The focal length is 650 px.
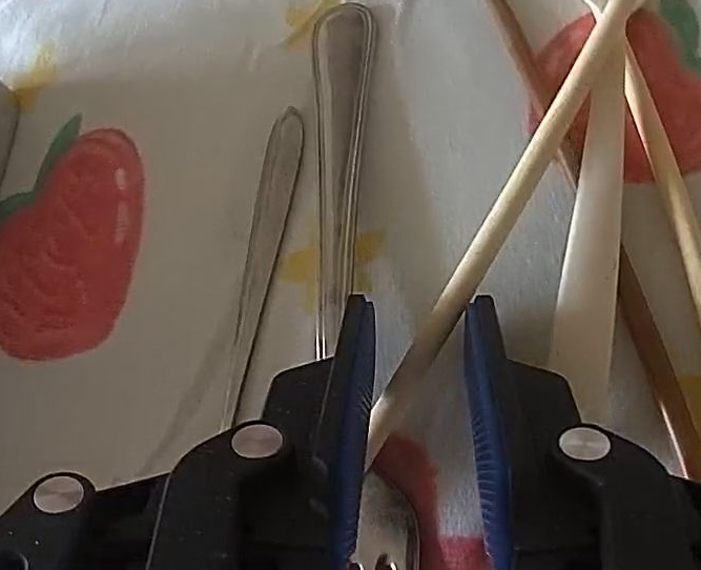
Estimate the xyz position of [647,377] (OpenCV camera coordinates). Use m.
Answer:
(0.056, 0.020, 0.115)

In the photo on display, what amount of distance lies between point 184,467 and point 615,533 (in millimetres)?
53

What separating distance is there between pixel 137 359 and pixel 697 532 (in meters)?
0.135

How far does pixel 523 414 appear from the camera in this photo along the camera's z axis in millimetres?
91

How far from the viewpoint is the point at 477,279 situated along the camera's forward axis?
5.02 inches

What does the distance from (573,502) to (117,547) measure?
0.058 m

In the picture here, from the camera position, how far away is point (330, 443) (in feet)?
0.289

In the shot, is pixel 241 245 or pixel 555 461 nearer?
pixel 555 461

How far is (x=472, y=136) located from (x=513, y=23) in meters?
0.033

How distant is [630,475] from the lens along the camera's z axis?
75 millimetres

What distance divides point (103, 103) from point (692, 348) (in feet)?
0.611

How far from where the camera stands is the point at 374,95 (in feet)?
0.517

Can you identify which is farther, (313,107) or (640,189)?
(313,107)

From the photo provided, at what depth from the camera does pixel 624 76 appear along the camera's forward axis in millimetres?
128

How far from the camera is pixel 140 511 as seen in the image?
8.2 centimetres

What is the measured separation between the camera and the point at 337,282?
14.6 centimetres

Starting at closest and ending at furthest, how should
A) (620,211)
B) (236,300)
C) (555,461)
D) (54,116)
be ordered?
(555,461) → (620,211) → (236,300) → (54,116)

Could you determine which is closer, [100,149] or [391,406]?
[391,406]

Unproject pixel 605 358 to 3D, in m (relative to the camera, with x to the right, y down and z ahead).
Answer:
(0.046, 0.015, 0.113)

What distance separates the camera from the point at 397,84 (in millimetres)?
156

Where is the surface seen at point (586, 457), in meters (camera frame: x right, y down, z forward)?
(0.030, 0.024, 0.079)

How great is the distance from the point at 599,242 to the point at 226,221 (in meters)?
0.092

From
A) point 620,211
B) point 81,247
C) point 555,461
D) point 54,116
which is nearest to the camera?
point 555,461
